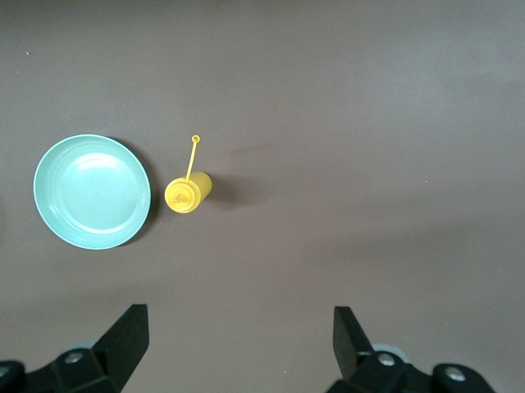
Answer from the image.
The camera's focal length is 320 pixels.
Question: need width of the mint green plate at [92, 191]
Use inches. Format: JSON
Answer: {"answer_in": 7.7}

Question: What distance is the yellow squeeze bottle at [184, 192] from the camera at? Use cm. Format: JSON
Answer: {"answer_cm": 41.4}

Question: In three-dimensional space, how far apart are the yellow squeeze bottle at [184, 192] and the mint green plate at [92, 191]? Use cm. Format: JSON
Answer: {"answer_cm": 24.4}

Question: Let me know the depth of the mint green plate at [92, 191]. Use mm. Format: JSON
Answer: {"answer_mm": 554}

